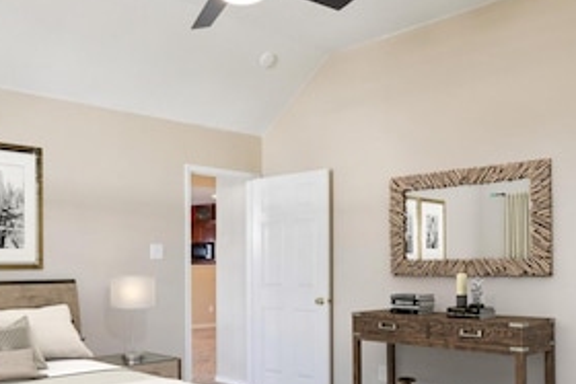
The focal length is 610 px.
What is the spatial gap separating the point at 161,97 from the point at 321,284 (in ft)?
6.98

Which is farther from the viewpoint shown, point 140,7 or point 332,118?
point 332,118

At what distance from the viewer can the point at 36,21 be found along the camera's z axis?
13.0 feet

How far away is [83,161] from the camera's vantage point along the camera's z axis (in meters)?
4.69

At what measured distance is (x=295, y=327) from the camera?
5643 mm

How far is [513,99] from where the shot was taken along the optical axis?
4.76 meters

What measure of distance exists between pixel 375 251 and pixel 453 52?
162cm

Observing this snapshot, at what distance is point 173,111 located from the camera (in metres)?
5.35

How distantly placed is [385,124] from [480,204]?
1022mm

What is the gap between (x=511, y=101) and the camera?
15.6ft

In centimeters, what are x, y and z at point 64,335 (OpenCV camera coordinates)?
(-146, 94, 377)

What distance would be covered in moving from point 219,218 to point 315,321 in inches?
61.0

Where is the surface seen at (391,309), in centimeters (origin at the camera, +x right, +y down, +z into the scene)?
(76, 91, 488)

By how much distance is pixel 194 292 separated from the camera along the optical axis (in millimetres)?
10143

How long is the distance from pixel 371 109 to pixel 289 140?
0.89 m

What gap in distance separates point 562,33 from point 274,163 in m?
2.53

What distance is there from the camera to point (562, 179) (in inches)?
178

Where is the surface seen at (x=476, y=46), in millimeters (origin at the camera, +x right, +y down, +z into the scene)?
(1297, -1024, 4941)

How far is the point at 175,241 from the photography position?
5376mm

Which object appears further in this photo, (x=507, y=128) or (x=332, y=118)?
(x=332, y=118)

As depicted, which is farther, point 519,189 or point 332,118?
point 332,118
